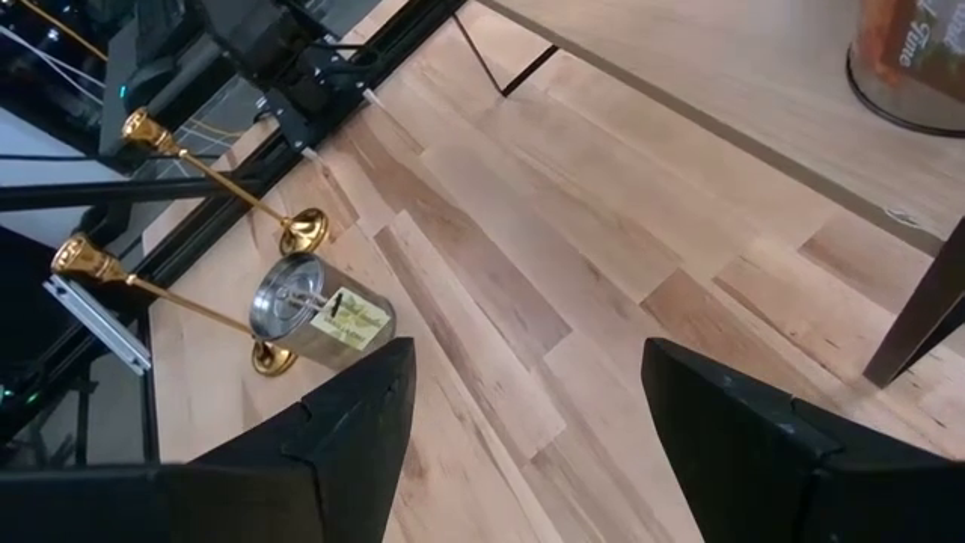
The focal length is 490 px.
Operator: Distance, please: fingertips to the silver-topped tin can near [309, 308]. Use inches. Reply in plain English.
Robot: From the end effector fingertips to the silver-topped tin can near [309, 308] it is 11 inches.
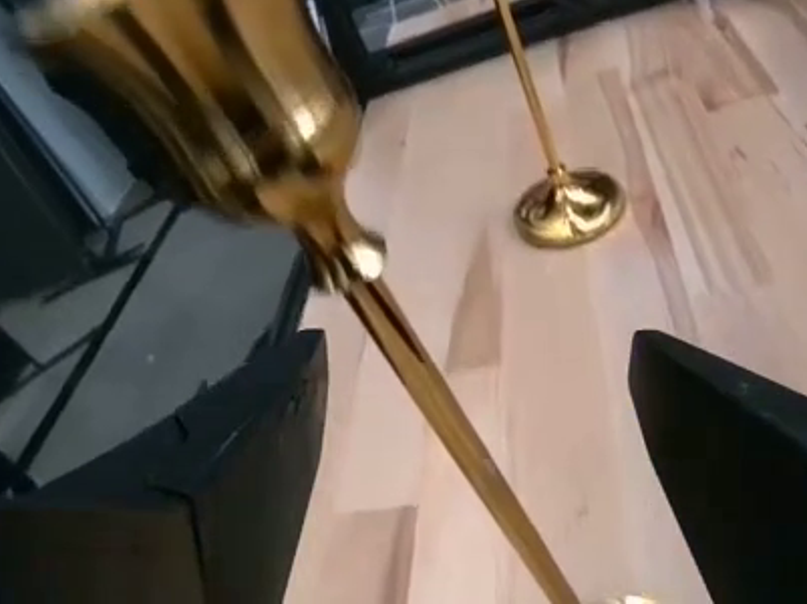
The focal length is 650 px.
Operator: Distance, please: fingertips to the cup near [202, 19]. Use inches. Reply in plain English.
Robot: From the end effector fingertips to the cup near [202, 19] it is 3 inches.
